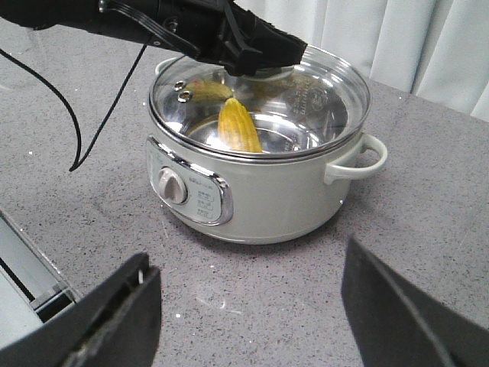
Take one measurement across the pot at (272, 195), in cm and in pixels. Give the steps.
Physical span ≈ 23.9 cm
Edge pixels: (146, 156), (375, 138)
Span in the image = √((375 − 146)² + (156 − 138)²) = 230 px
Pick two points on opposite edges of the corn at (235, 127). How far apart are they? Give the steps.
Physical span ≈ 4.5 cm
Edge pixels: (218, 134), (253, 122)
Span in the image = √((253 − 218)² + (134 − 122)²) = 37 px
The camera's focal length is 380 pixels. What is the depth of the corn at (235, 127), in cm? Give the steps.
Distance = focal length × physical span / span in the image = 380 × 4.5 / 37 = 46.2 cm
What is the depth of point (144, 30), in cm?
32.0
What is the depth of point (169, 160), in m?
0.365
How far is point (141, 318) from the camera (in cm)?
9.8
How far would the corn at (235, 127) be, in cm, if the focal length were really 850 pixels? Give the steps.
Distance = focal length × physical span / span in the image = 850 × 4.5 / 37 = 103.4 cm
